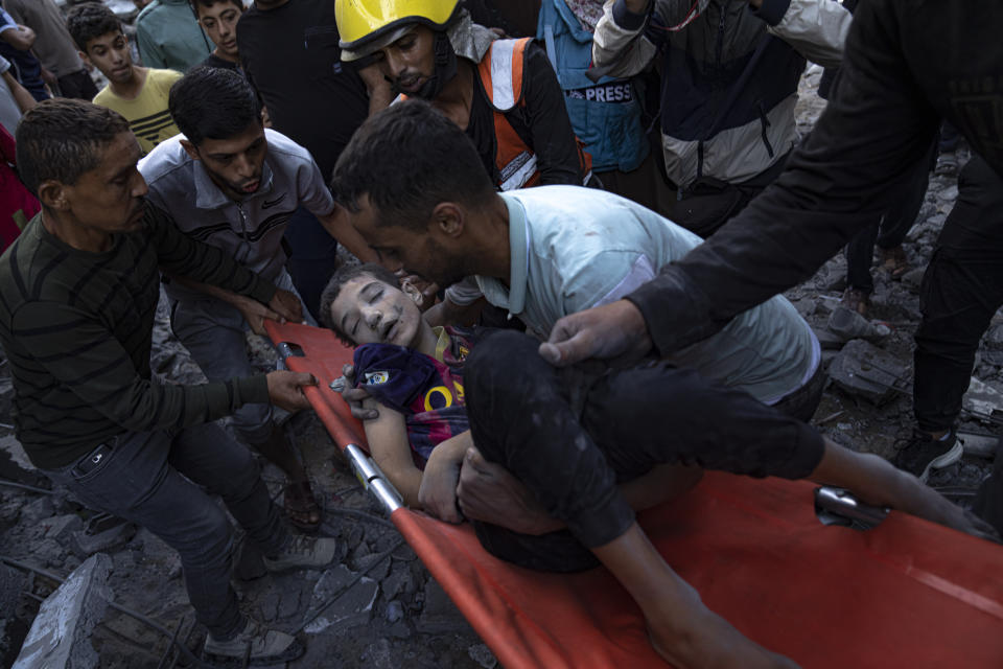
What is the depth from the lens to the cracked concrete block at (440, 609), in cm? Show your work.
Opposite edges: (433, 577), (433, 634)
True span across the line of sight ≈ 22.7 cm
Span in the image = 634 - 577 = 57 px
Focal length ≈ 620 px
Depth = focal length * true span / span in the image = 620 * 22.7 / 57 = 246.9 cm
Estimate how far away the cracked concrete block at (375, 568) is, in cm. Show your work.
Opposite edges: (358, 572), (387, 572)
True span across the line of sight ≈ 12.9 cm
Span in the image = 387 - 358 = 29 px
Depth = focal length * true span / span in the image = 620 * 12.9 / 29 = 275.8 cm
